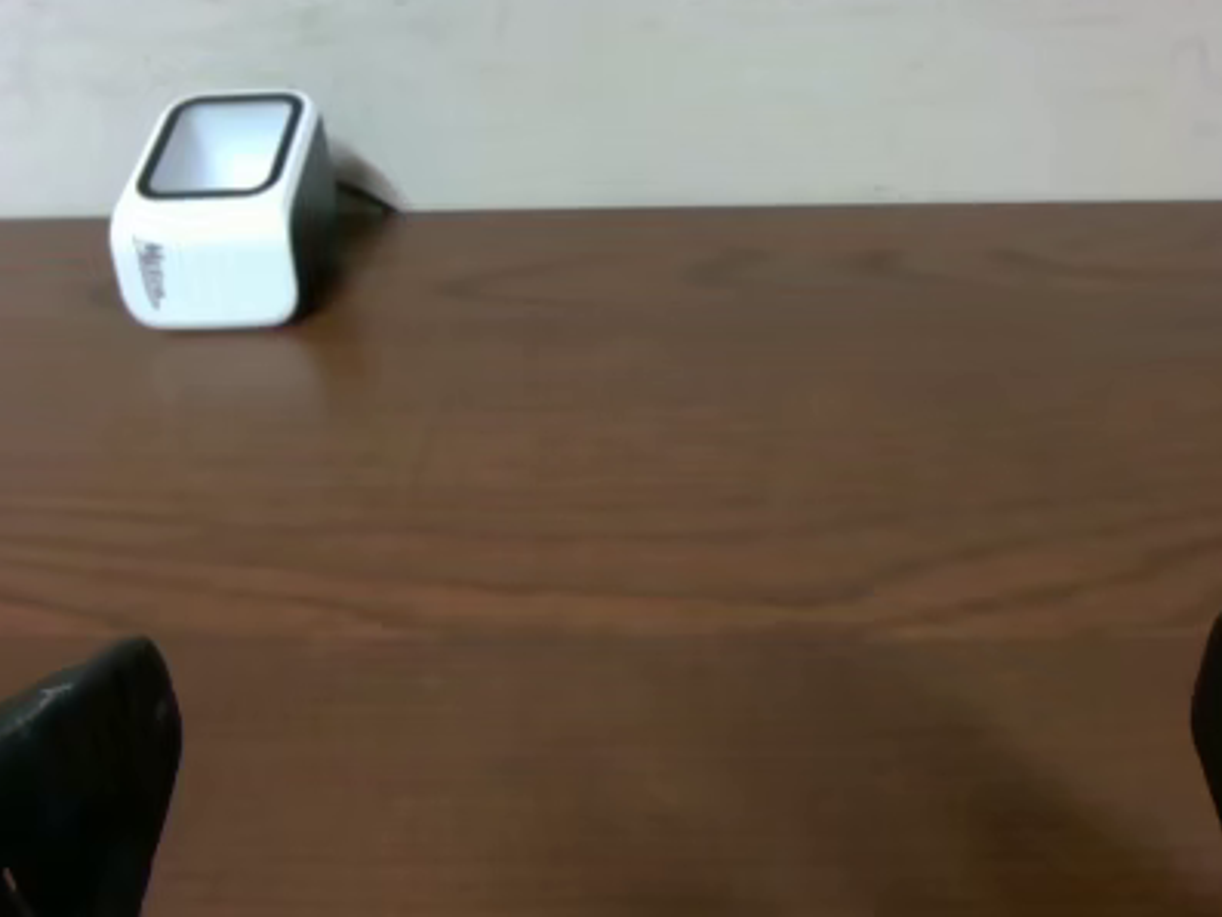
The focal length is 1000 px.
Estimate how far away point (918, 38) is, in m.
0.543
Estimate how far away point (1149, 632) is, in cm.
31.3
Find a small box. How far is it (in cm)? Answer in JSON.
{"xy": [223, 223], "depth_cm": 45.6}
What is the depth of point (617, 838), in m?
0.259
